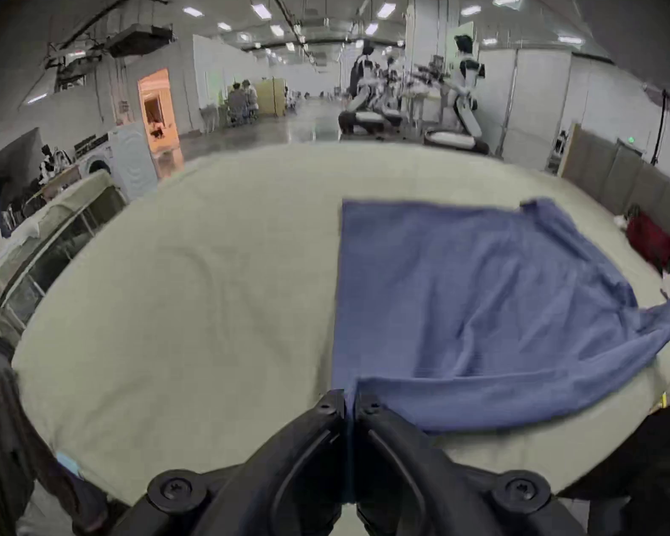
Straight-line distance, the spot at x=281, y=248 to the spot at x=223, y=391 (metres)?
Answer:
around 0.217m
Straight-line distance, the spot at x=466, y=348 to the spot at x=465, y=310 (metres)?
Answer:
around 0.050m
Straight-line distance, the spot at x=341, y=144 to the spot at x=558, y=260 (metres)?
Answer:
around 0.859m
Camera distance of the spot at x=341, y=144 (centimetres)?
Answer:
around 91.1cm
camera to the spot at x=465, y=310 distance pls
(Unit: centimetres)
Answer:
around 23.9cm
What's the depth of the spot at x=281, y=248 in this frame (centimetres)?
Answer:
around 35.1cm
